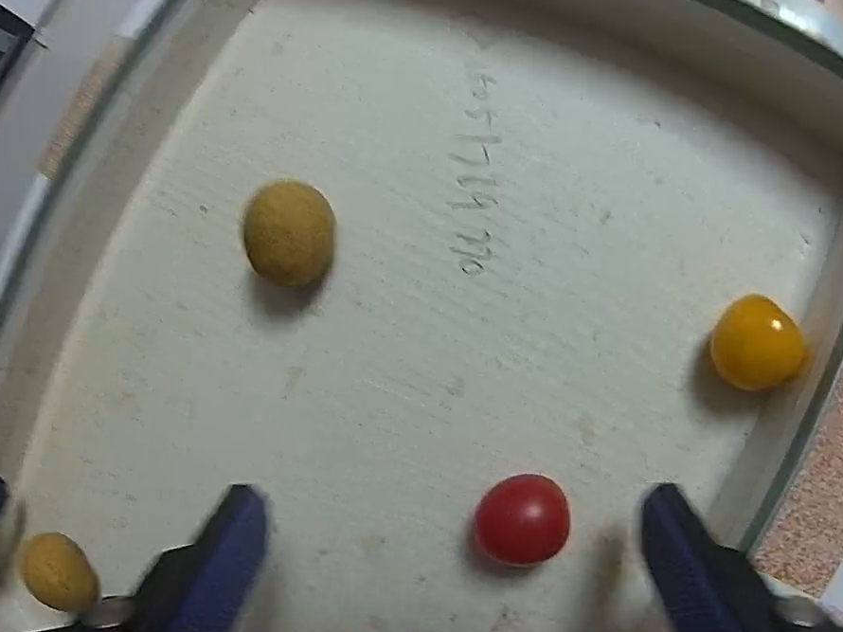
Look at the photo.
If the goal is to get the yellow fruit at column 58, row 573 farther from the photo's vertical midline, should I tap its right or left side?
Right
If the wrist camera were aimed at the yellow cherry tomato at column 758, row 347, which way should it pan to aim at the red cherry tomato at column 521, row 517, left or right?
Left
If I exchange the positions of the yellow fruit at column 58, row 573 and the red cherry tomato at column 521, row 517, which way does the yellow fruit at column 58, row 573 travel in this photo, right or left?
Right
